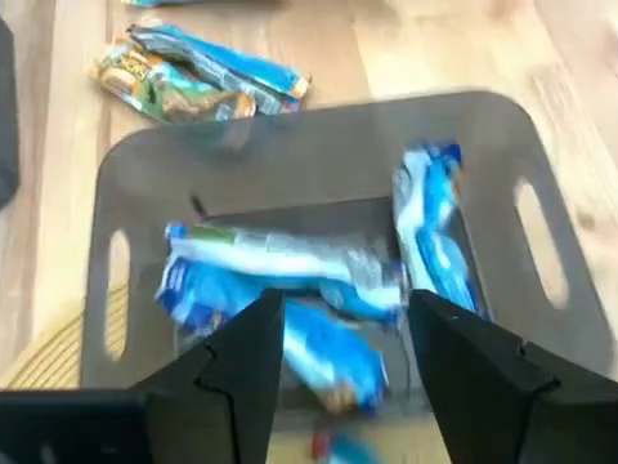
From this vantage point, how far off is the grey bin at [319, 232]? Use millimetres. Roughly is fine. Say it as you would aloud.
two hundred fifty-four millimetres
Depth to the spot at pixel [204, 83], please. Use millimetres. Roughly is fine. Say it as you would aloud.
two hundred eighty-six millimetres
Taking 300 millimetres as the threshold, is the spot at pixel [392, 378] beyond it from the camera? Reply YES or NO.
NO
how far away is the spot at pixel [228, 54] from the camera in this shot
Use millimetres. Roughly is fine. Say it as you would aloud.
two hundred eighty-seven millimetres
